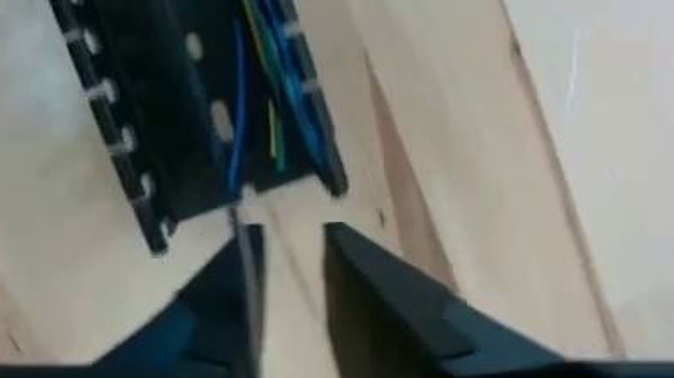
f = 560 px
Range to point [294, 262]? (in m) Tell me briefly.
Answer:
Close to 0.191 meters.
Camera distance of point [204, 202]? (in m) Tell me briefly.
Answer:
Approximately 0.179 meters.
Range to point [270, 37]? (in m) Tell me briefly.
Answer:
0.170 meters or so.
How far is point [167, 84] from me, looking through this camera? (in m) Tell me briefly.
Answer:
Roughly 0.167 meters from the viewpoint.
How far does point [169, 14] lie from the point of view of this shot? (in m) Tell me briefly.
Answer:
Approximately 0.165 meters.
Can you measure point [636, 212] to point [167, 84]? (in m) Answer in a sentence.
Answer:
It comes to 0.165 meters.
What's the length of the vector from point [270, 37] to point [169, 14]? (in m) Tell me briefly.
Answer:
Estimated: 0.032 meters.
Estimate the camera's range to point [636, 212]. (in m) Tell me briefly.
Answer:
0.211 meters from the camera.
